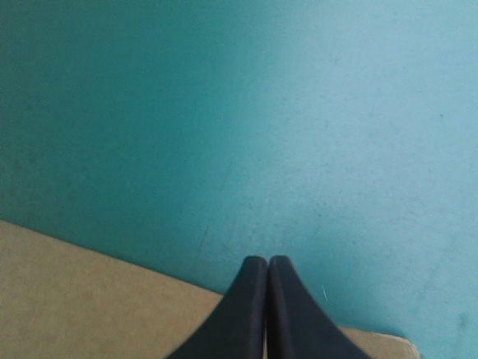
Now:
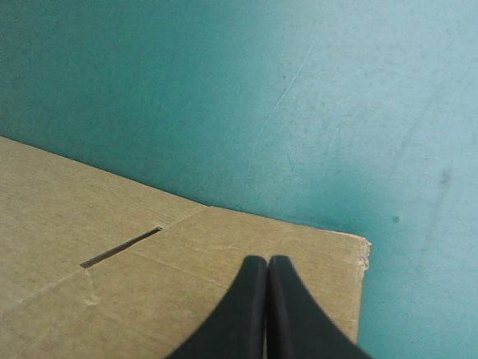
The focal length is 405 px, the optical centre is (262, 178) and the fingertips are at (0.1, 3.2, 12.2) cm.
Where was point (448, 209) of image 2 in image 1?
[466, 349]
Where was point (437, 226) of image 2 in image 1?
out of view
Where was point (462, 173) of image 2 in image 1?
[477, 318]
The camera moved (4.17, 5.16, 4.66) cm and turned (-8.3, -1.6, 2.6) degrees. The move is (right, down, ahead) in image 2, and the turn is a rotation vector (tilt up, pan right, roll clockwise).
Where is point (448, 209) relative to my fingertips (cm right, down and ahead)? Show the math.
In image 1: (466, 349)
Lens distortion: small
With the camera's turn undone = (466, 349) rotated by (8.3, 1.6, -2.6) degrees = (476, 276)
Disparity in y = 276 - 209 = 67 px
Pixels from centre = 276 - 178 = 98 px
Depth = (focal length * move down - pixels from centre * move ahead) / disparity = (405 * 5.16 - 98 * 4.66) / 67 = (2089.8 - 456.68) / 67 = 1633.12 / 67 = 24.4 cm
Right of the camera = (x - centre x) * depth / focal length = (448 - 262) * 24.4 / 405 = 11.2 cm
Down from the camera = (y - centre y) * depth / focal length = (209 - 178) * 24.4 / 405 = 1.9 cm
Offset = (right, down, depth) - fingertips = (11.2, 1.9, 24.4) - (0.1, 3.2, 12.2) = (11.1, -1.3, 12.2) cm
Between the fingers? no
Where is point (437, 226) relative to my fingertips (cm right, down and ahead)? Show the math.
In image 1: out of view, so can't triangulate
Estimated depth ≈ 25.0 cm
Right of the camera = (x - centre x) * depth / focal length = (437 - 262) * 25.0 / 405 = 10.8 cm
Down from the camera = (y - centre y) * depth / focal length = (226 - 178) * 25.0 / 405 = 3.0 cm
Offset = (right, down, depth) - fingertips = (10.8, 3.0, 25.0) - (0.1, 3.2, 12.2) = (10.7, -0.2, 12.8) cm
Between the fingers? no
